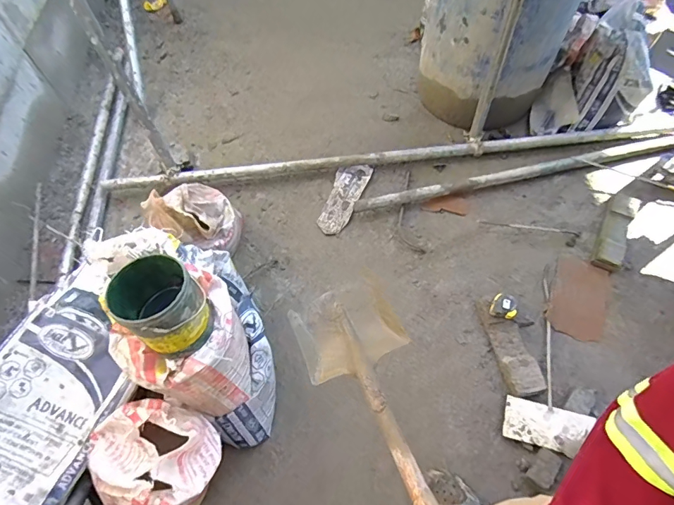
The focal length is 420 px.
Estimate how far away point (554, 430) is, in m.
1.273
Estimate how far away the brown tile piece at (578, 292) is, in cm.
152.2
